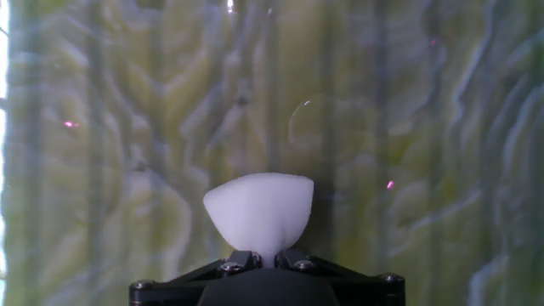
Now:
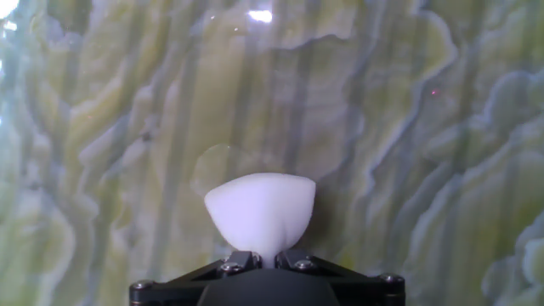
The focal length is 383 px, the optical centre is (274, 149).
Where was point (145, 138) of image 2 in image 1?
[241, 103]
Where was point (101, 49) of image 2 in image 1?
[181, 21]
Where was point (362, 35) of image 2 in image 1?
out of view
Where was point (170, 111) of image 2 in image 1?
[259, 72]
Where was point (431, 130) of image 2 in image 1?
[507, 49]
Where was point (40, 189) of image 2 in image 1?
[147, 169]
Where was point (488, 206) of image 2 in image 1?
out of view
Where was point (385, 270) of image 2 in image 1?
[487, 189]
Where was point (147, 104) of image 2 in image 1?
[236, 70]
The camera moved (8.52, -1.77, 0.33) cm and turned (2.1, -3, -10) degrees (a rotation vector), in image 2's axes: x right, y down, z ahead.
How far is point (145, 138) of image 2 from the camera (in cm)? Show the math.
In image 1: (241, 103)
Lens distortion: small
Corrected for the turn = (241, 103) rotated by (-2.1, 3, 10) degrees = (268, 114)
Disparity in x = 268 − 145 = 123 px
Pixels from centre = 268 − 274 = -6 px
Depth = (focal length × move right − pixels from centre × move ahead) / disparity = (383 × 8.52 − (-6) × 0.33) / 123 = (3263.16 − (-1.98)) / 123 = 3265.14 / 123 = 26.5 cm
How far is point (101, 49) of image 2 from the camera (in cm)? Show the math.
In image 1: (181, 21)
Lens distortion: small
Corrected for the turn = (181, 21) rotated by (-2.1, 3, 10) degrees = (225, 25)
Disparity in x = 225 − 101 = 124 px
Pixels from centre = 225 − 274 = -49 px
Depth = (focal length × move right − pixels from centre × move ahead) / disparity = (383 × 8.52 − (-49) × 0.33) / 124 = (3263.16 − (-16.17)) / 124 = 3279.33 / 124 = 26.4 cm
